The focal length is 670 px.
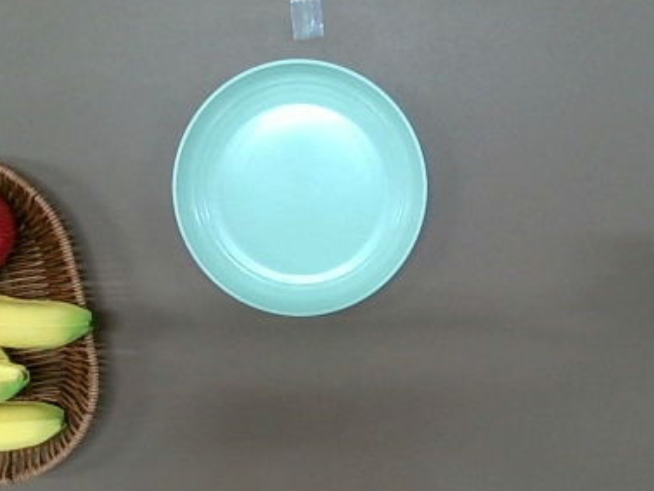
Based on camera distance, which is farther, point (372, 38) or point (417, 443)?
point (417, 443)

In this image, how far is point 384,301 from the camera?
22.11 inches

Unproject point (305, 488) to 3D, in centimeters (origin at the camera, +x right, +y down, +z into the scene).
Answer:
(-1.9, 21.7, 58.5)

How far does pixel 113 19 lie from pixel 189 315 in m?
0.243

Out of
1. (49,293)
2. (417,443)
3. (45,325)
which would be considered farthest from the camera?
(417,443)

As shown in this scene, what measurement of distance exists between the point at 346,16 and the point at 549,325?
11.86 inches

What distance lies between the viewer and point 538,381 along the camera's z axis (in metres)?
0.571

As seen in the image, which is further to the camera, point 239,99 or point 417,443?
point 417,443

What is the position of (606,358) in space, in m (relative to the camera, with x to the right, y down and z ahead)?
(0.238, 0.097, 0.568)

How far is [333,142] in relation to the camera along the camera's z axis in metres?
0.538

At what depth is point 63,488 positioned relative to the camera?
1.920ft

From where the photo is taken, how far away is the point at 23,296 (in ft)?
1.786

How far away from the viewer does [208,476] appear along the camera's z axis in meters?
0.583

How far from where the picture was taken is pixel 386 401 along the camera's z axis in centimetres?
57.3

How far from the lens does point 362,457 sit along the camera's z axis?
58.0 centimetres

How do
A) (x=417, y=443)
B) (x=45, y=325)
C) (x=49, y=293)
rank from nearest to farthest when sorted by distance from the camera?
(x=45, y=325) → (x=49, y=293) → (x=417, y=443)

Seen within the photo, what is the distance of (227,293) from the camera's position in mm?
534

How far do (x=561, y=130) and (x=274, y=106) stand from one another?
0.229 metres

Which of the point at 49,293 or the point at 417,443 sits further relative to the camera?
the point at 417,443

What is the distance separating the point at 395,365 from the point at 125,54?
1.100 feet

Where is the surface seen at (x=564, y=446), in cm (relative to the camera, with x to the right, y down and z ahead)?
(20.8, 17.7, 57.9)

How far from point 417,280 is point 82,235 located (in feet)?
0.923

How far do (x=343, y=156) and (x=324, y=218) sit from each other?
0.169 feet
